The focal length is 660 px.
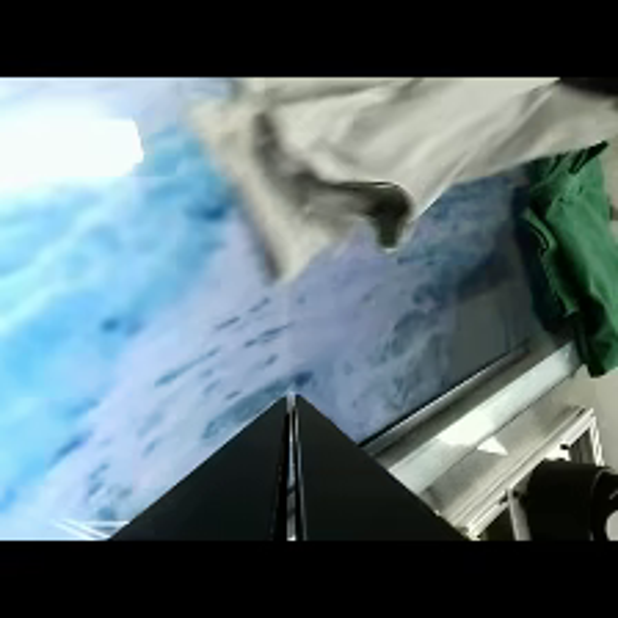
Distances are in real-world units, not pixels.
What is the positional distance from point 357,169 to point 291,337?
0.173m

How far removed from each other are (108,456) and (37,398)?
6.2 cm

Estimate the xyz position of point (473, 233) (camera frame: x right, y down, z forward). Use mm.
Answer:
(205, -96, 734)

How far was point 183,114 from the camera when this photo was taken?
0.474 m

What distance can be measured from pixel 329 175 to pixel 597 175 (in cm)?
49.2

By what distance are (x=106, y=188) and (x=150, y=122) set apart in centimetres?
6.0

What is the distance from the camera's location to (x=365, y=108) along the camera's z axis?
0.607 m

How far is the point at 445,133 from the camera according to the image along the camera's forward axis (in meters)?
0.685

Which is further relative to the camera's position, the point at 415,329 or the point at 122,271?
the point at 415,329

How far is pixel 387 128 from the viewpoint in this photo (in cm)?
62.8

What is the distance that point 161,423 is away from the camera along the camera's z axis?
1.496 ft

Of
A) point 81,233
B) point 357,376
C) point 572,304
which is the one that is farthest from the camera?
point 572,304

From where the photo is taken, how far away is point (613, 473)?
2.389ft

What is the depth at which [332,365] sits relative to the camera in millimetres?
577

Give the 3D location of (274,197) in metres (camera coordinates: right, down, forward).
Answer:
(-0.011, -0.098, 0.533)

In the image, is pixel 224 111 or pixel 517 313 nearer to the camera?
pixel 224 111

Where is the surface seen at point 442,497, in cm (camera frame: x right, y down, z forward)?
(15.8, 18.2, 67.6)

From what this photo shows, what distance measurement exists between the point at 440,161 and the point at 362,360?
0.237m

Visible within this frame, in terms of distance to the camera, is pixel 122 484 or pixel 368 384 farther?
pixel 368 384

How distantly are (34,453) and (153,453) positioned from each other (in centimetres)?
8.2

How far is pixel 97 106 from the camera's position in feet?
1.409

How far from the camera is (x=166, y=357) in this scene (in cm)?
46.0

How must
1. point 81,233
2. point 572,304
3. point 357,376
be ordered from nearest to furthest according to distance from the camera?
point 81,233
point 357,376
point 572,304
